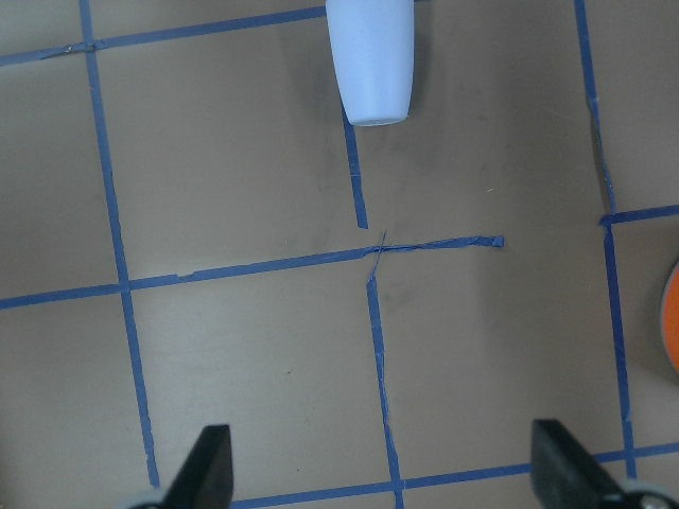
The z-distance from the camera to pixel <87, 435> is 50.4 cm.
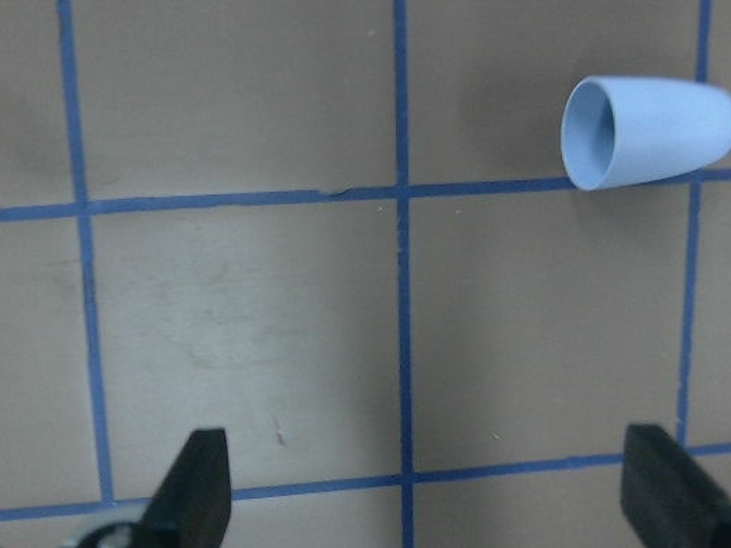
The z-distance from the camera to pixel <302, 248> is 47.0 cm.
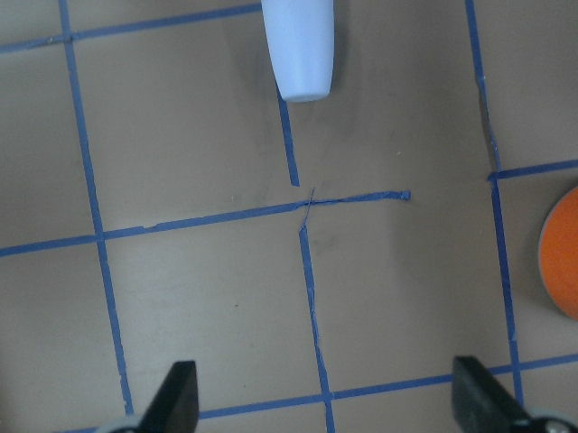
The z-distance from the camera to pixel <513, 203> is 51.3 cm.
